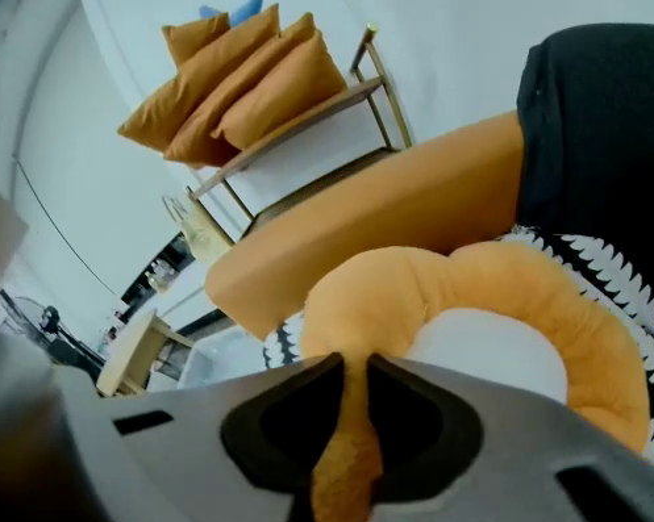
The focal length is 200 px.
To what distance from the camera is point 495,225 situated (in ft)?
0.739

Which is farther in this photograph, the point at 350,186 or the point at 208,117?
the point at 208,117

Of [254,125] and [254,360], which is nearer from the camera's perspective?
[254,125]

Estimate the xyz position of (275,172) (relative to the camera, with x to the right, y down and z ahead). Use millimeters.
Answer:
(-231, -384, 828)

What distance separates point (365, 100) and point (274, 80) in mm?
415

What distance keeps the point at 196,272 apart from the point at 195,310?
0.310m

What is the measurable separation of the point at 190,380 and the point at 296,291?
0.686m

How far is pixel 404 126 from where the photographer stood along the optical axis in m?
0.475

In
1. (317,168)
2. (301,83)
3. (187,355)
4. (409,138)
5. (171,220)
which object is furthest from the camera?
(171,220)

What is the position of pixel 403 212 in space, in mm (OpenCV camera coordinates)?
(93, -60, 228)

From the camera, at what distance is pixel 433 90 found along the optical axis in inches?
16.96

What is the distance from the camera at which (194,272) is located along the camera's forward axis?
125.4 cm

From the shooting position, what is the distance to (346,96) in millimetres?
415

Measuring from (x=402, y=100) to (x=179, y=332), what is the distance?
2104 mm

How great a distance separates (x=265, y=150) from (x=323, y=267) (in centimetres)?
52.2

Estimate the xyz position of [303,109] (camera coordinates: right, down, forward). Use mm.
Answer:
(-69, -378, 429)

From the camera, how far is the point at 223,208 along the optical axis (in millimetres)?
922

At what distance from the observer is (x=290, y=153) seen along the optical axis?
776 millimetres

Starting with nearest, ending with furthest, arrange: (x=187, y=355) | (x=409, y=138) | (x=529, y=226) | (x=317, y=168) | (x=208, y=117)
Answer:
1. (x=529, y=226)
2. (x=208, y=117)
3. (x=409, y=138)
4. (x=317, y=168)
5. (x=187, y=355)

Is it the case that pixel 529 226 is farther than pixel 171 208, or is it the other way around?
pixel 171 208

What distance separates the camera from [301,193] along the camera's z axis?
30.46 inches

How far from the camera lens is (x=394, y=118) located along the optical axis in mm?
631

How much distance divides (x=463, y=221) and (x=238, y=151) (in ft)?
2.193
